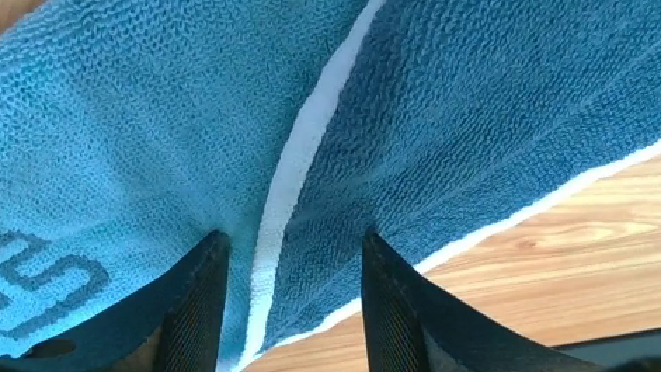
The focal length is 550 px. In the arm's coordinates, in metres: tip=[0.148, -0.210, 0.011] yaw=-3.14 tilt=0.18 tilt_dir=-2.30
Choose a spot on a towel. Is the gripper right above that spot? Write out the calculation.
Towel: at (407, 34)
Spot straight below the gripper: (292, 246)
Error right in the picture ~ 0.023 m
Error up in the picture ~ 0.063 m
Picture right, in the arm's axes = (cos(yaw), sin(yaw)) = (cos(-3.14), sin(-3.14)) = (-1.000, -0.002)
Picture up, in the arm's axes = (-sin(yaw), cos(yaw)) = (0.002, -1.000)
Move = error right * picture right + error up * picture up = 0.023 * (-1.000, -0.002) + 0.063 * (0.002, -1.000) = (-0.023, -0.063) m
New position = tip + move = (0.148, -0.210) + (-0.023, -0.063) = (0.125, -0.273) m
Length of the move = sqrt((-0.023)**2 + (-0.063)**2) = 0.067 m
Lined up (within 0.02 m)? 0.067 >= 0.02, so no
